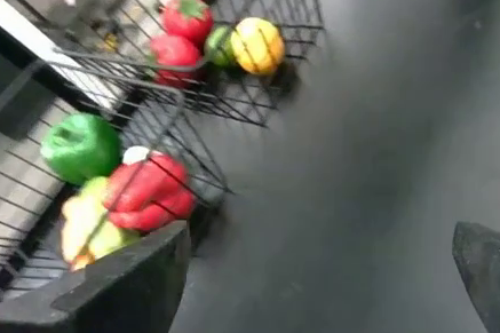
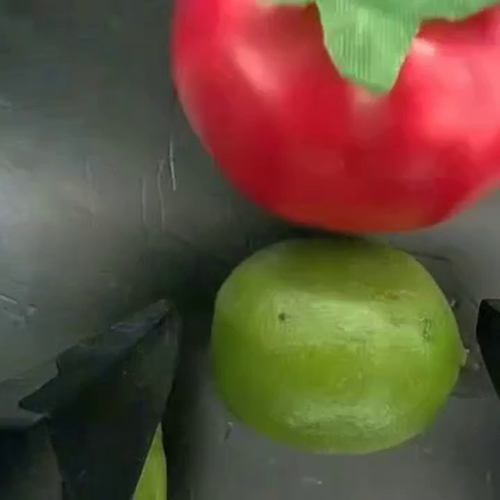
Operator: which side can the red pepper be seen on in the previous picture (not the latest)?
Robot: left
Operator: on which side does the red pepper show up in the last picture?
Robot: right
